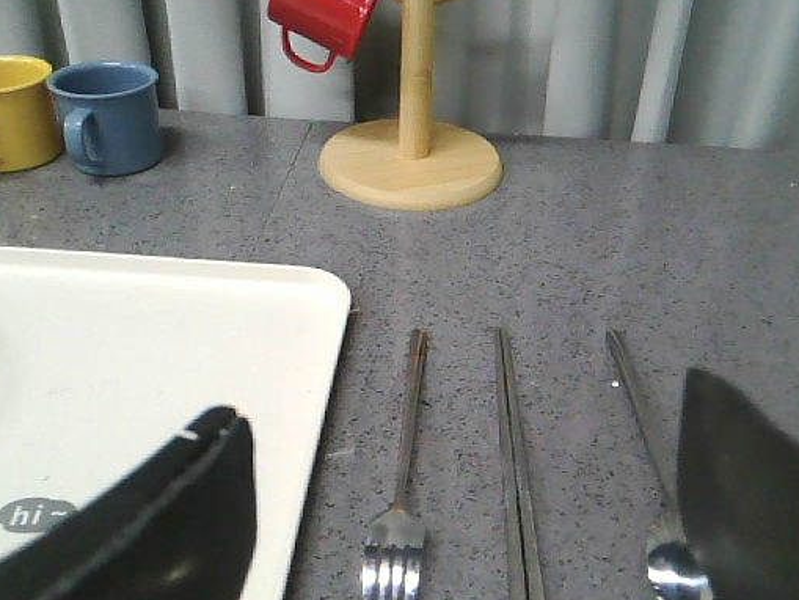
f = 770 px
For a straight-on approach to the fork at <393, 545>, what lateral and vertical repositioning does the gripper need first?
31 mm to the left, 166 mm down
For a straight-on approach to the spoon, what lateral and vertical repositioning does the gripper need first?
88 mm to the right, 174 mm down
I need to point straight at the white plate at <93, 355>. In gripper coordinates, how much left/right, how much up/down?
200 mm to the left, 131 mm down
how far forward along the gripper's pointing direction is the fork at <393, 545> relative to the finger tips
167 mm
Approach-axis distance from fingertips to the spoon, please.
156 mm
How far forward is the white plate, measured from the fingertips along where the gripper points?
270 mm
